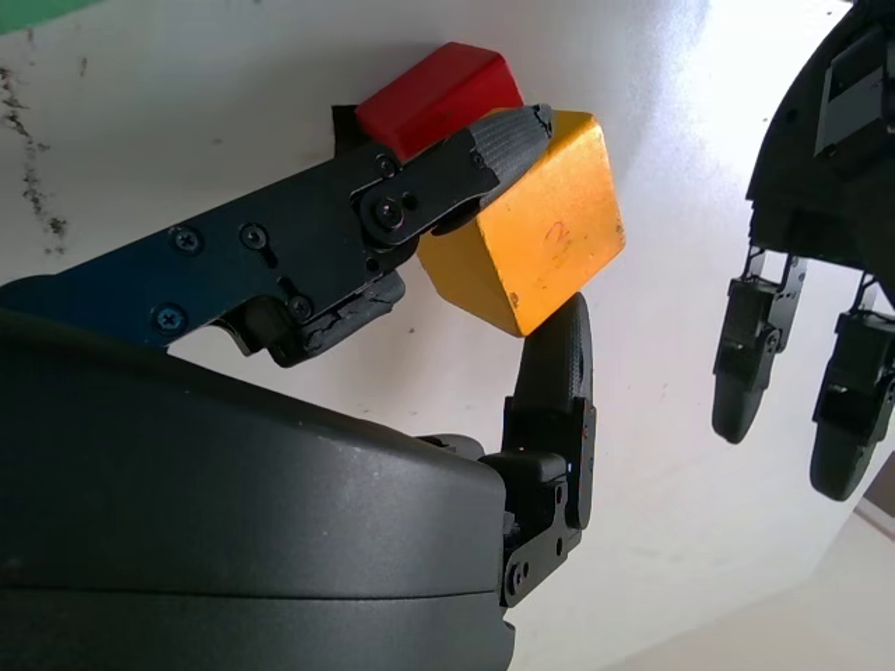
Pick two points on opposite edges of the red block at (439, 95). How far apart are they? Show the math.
Actual span ≈ 5.9 cm
Endpoints: (363, 132), (507, 63)
Span in pixels = sqrt((507 - 363)^2 + (132 - 63)^2) = 160 px
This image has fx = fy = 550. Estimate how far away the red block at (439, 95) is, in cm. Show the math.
Distance = focal length * actual span / span in pixels = 550 * 5.9 / 160 = 20.3 cm
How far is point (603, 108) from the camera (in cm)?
26.1
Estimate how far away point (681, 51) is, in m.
0.26
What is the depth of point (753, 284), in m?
0.29
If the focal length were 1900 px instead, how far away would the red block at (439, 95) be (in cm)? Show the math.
Distance = focal length * actual span / span in pixels = 1900 * 5.9 / 160 = 70.1 cm
